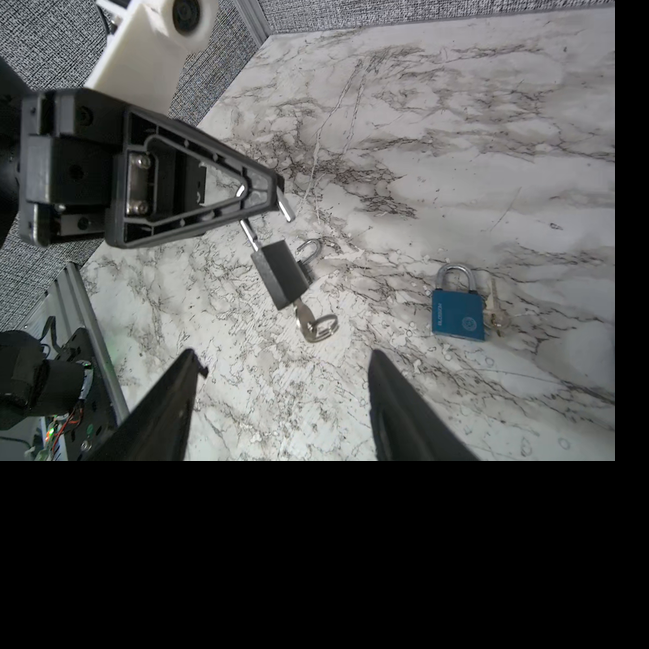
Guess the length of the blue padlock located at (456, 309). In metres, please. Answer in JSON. {"answer_m": 0.061}
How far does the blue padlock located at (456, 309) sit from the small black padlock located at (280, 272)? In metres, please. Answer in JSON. {"answer_m": 0.191}
